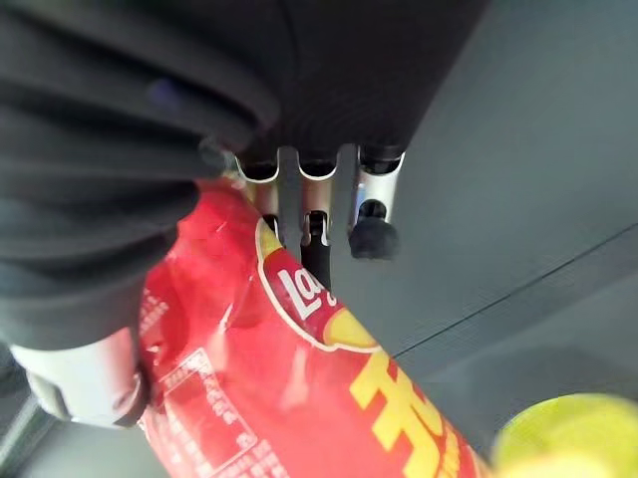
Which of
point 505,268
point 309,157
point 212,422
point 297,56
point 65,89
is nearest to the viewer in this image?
point 65,89

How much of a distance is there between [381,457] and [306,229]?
92 mm

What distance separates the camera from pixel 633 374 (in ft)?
0.939

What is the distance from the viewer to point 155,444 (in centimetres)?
9.9

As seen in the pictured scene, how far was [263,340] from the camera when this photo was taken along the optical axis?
0.095 meters

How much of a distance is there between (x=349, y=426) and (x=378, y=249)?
0.065 metres

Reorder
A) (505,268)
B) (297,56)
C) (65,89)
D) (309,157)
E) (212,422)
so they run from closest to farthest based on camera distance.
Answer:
(65,89) → (297,56) → (212,422) → (309,157) → (505,268)

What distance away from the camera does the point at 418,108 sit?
8.9 centimetres

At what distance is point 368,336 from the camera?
105mm

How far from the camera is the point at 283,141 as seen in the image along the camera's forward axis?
97mm

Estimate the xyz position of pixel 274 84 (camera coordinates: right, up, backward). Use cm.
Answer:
(-0.6, 3.8, -7.0)

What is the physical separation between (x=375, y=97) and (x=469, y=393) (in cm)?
39.0

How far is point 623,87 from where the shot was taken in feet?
0.779

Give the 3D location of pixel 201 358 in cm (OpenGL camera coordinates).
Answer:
(-3.0, -3.1, -9.4)

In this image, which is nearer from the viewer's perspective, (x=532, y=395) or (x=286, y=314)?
(x=286, y=314)

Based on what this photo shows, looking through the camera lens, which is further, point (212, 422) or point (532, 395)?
point (532, 395)

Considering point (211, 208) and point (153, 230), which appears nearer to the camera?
point (153, 230)

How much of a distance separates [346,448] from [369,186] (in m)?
0.091

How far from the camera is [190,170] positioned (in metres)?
0.066

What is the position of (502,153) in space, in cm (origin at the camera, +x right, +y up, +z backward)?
(18.0, 9.1, -28.5)

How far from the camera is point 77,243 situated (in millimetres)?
58

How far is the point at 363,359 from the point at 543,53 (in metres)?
0.296

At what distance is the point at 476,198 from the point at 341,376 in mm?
278
